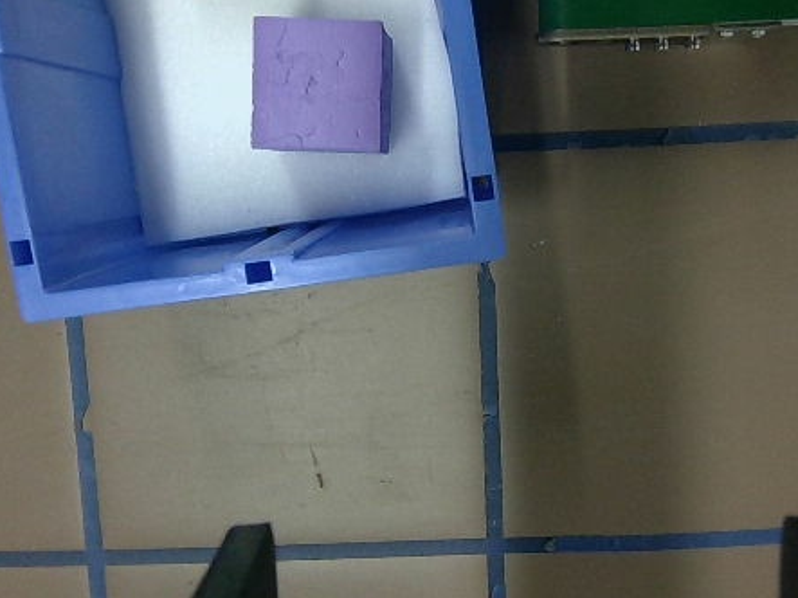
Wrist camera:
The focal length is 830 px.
Does the width of the purple block exceed 1 in?
1. Yes 2. No
1
